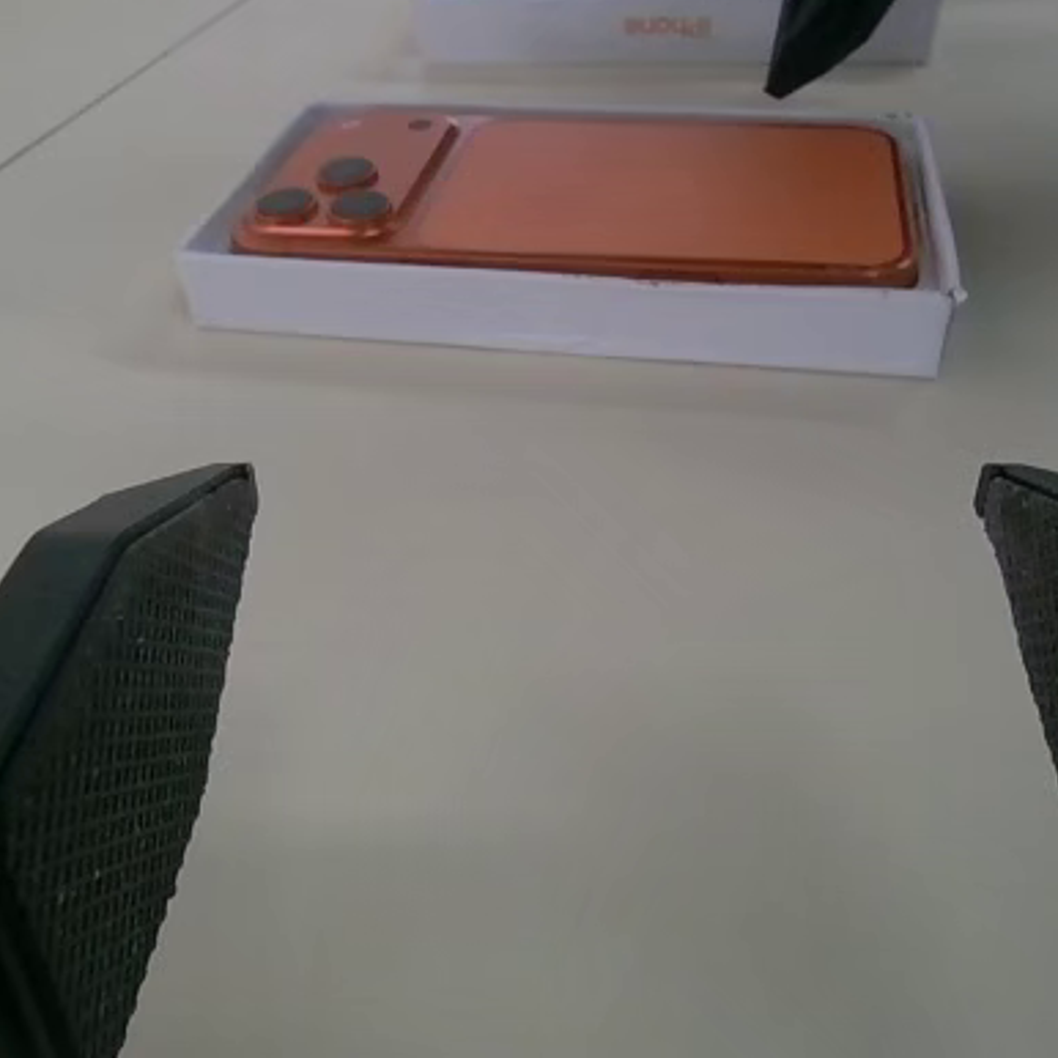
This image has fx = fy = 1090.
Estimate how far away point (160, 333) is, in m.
0.263
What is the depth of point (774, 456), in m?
0.211
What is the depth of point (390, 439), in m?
0.225
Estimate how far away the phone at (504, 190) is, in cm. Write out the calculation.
Physical size ≈ 15.6 cm
Edges: (263, 181), (915, 208)
Size in pixels = √((915 - 263)² + (208 - 181)²) = 653 px
Distance = focal length · physical size / size in pixels = 1090 · 15.6 / 653 = 26.0 cm
